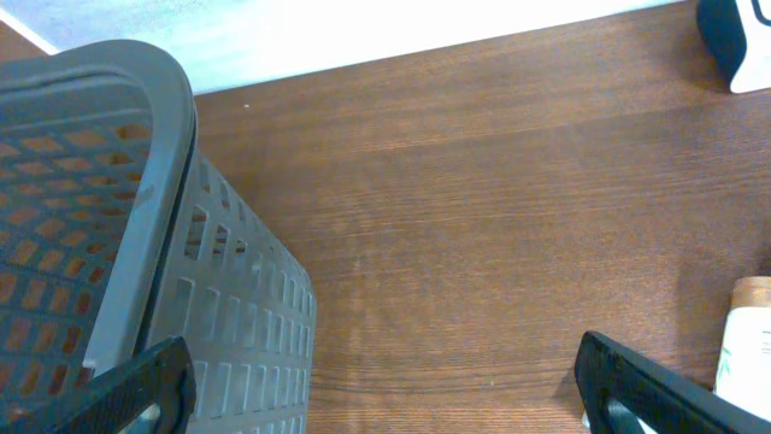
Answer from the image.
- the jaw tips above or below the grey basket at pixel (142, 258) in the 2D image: below
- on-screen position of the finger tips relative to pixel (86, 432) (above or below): above
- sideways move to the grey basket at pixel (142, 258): left by 8.6 centimeters
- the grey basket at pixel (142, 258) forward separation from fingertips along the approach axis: 4.8 centimeters
